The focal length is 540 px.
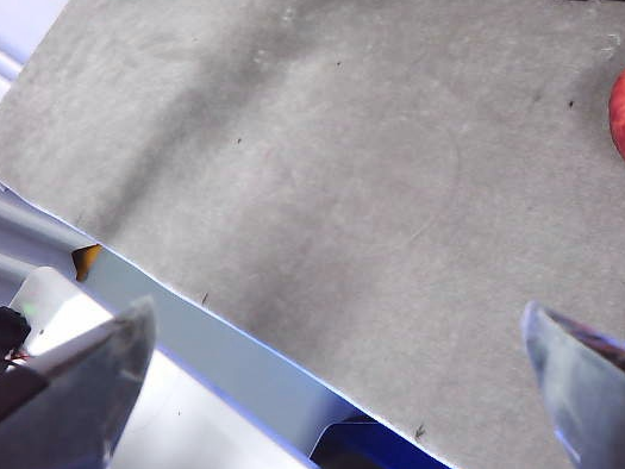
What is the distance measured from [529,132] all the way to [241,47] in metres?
0.335

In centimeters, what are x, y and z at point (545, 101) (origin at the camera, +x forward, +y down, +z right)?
(38.1, -9.7, 17.0)

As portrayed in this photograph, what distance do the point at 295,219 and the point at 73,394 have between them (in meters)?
0.363

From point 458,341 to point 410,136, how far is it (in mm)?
169

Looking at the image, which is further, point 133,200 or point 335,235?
point 133,200

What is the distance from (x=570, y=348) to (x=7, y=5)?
55.50 inches

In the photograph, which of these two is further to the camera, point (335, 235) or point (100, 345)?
point (335, 235)

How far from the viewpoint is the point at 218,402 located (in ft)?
1.430

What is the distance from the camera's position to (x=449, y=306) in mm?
366

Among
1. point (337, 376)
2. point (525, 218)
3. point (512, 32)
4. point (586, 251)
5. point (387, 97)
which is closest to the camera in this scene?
point (586, 251)

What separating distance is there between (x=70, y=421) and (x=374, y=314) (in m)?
0.306

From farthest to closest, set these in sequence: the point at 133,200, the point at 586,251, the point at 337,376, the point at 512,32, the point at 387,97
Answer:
1. the point at 133,200
2. the point at 387,97
3. the point at 512,32
4. the point at 337,376
5. the point at 586,251

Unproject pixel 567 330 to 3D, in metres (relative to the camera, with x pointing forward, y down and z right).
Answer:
(0.114, 0.021, 0.055)

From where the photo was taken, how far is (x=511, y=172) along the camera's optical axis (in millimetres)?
376

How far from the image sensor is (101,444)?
0.110 m

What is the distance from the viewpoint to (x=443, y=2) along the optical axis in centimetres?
46.2

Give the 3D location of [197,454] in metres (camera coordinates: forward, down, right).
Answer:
(0.428, 0.169, -0.088)

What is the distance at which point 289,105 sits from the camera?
0.513 meters

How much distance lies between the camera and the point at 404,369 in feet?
1.203

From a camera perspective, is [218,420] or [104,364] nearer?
[104,364]

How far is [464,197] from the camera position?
0.386 m

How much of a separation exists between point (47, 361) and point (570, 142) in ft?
1.168

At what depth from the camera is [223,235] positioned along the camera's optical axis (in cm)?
49.6
